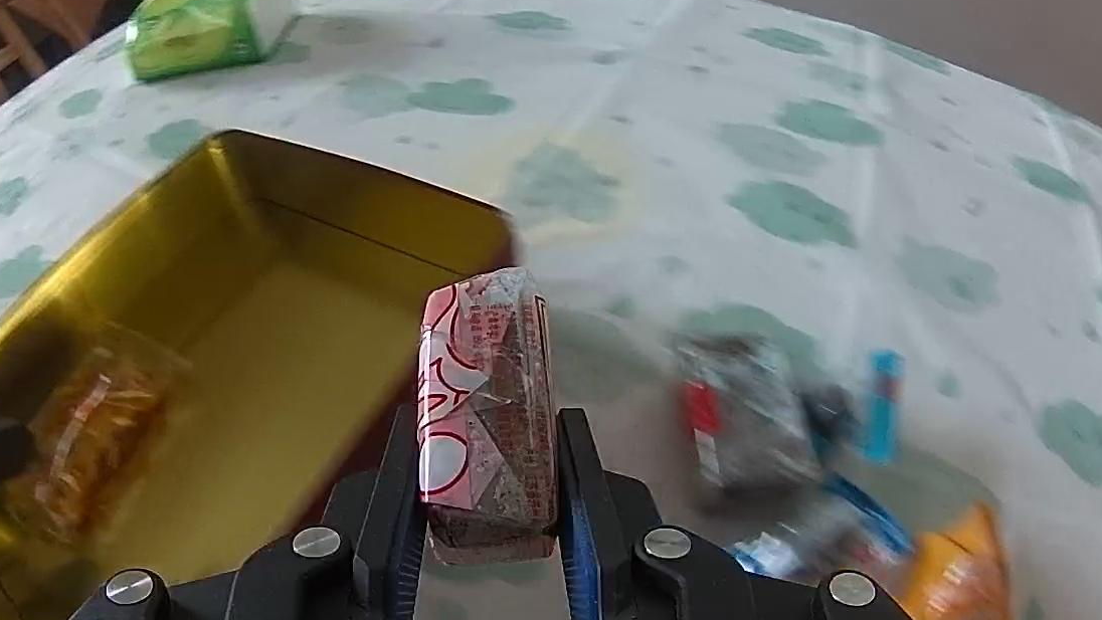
Find the distance between the pink-and-white wrapped brown snack bar at column 490, row 398 and the orange packet at column 963, row 599. Answer in m. -> 0.155 metres.
For my lab report, what is the width of the pink-and-white wrapped brown snack bar at column 490, row 398, in m? -> 0.023 metres.
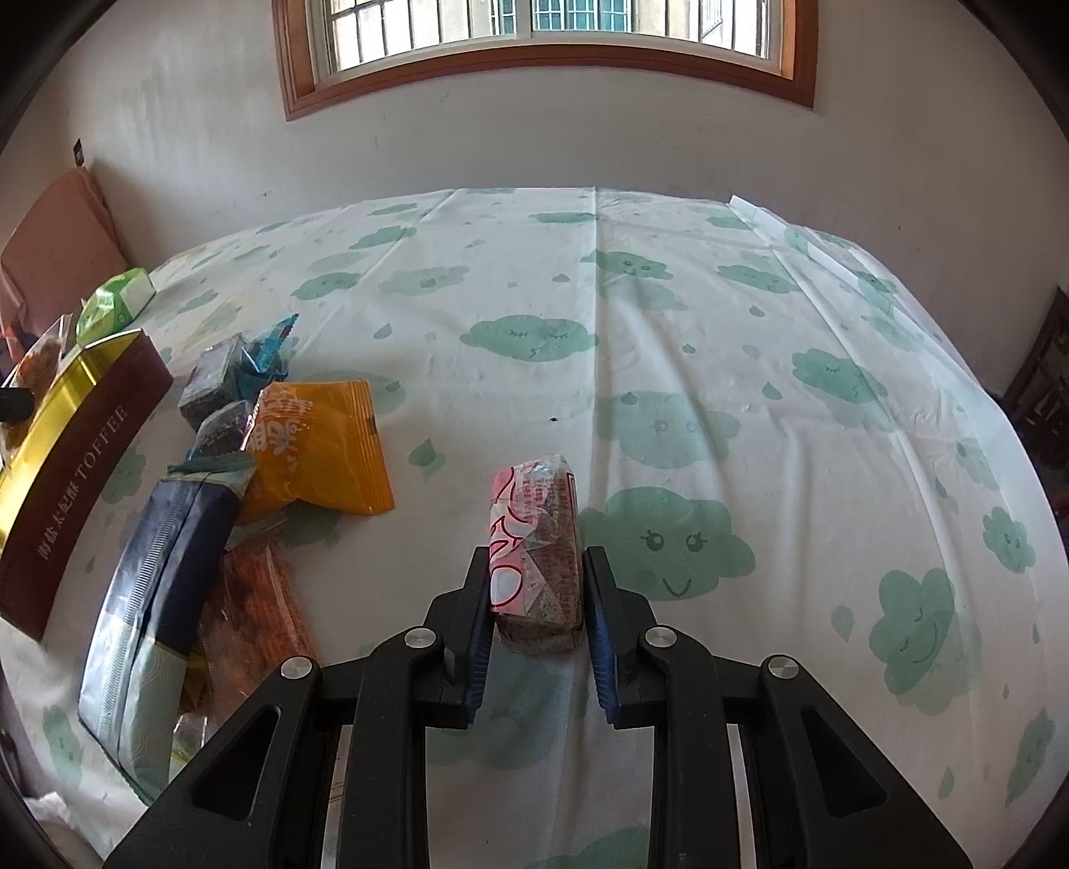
Find the distance between the tablecloth at column 735, row 374 and the wrapped dark bar at column 538, row 555. Answer in m. -> 0.151 metres.
For my lab report, what is the width of the wrapped dark bar at column 538, row 555, in m? -> 0.023 metres.
